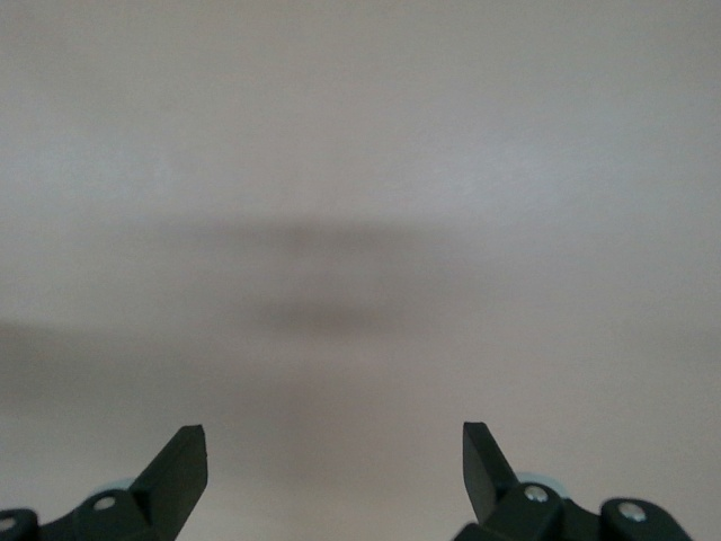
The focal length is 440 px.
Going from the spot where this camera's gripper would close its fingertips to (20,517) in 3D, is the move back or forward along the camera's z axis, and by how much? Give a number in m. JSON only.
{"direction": "back", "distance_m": 0.066}

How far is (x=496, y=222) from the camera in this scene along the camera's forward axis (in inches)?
18.19

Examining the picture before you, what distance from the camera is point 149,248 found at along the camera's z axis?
1.706 ft

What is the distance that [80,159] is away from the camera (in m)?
0.52

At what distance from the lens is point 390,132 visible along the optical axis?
0.46 m

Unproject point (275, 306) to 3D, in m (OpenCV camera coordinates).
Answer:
(-0.103, 0.039, 0.509)

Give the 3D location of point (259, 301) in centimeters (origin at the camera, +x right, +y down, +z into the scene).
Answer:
(-12.1, 3.4, 51.1)

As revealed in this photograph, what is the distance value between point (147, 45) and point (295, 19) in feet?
0.57

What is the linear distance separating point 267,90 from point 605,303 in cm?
42.9

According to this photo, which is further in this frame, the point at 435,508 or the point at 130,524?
the point at 435,508

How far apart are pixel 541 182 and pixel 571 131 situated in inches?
2.24

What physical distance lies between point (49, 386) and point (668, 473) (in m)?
0.76

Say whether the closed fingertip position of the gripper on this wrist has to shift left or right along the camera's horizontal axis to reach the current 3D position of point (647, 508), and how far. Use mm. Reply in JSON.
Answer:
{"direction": "right", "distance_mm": 73}

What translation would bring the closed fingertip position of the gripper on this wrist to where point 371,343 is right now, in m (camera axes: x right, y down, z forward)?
(0.020, 0.022, 0.337)

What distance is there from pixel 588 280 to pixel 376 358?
0.24 metres

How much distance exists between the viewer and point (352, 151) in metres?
0.47

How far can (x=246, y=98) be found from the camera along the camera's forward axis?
0.48m

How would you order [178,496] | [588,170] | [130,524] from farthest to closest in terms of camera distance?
[588,170] → [178,496] → [130,524]

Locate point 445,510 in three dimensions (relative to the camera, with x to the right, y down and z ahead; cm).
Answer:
(9.8, 28.4, 51.7)

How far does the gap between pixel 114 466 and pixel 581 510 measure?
2.096 feet

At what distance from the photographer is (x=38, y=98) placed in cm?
51.2

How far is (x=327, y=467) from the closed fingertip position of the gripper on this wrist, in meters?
0.41

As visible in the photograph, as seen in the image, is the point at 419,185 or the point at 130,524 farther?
the point at 419,185

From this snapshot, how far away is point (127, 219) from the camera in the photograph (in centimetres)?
51.8

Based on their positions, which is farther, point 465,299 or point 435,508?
point 435,508

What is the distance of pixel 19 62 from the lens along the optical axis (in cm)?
51.0

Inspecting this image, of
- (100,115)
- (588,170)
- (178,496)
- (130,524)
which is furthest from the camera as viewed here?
(100,115)
